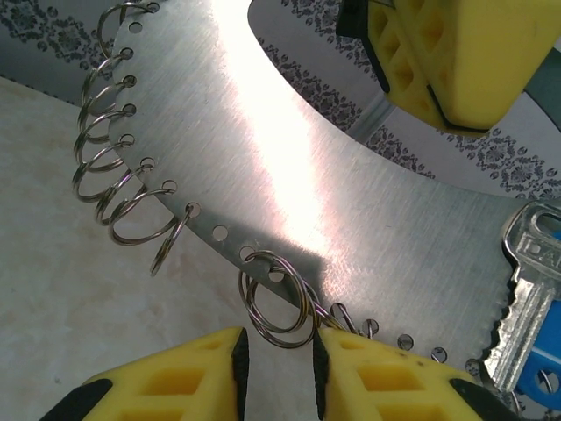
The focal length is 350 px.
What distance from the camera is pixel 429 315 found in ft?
0.287

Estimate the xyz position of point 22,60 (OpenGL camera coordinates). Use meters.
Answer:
(-0.403, 0.241, -0.533)

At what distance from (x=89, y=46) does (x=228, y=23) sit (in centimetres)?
57.3

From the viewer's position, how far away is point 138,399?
0.190ft

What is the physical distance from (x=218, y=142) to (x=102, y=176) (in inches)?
17.03

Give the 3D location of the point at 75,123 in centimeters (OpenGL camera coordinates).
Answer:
(-30.7, 13.6, -51.1)

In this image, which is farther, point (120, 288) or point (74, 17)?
point (74, 17)

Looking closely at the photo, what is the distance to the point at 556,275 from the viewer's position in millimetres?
90

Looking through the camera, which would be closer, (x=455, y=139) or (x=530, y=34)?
(x=530, y=34)

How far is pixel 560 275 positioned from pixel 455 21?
0.073 meters

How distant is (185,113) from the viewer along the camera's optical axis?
3.79 inches

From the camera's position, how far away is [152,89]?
0.098m

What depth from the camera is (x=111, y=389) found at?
6.1 centimetres

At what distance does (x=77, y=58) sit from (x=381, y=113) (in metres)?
0.626

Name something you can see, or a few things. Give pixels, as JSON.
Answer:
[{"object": "keyring plate", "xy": [289, 175]}, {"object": "split ring", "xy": [279, 303]}]

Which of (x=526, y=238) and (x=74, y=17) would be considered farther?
(x=74, y=17)

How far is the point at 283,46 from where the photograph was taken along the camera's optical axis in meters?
0.652

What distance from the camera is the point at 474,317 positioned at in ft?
0.287
